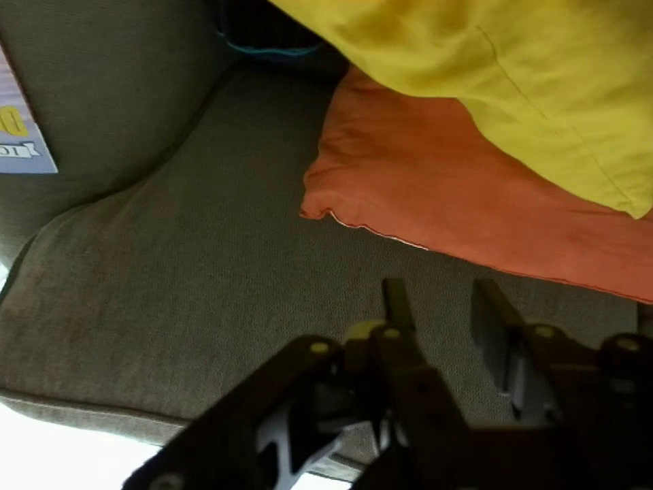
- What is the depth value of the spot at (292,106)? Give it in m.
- 0.612 m
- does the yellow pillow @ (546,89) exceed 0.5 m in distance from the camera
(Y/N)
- N
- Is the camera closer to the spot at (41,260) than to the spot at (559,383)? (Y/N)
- N
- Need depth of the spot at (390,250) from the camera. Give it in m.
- 0.523 m
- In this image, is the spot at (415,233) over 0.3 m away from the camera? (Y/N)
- Y
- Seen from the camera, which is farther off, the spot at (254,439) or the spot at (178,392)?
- the spot at (178,392)
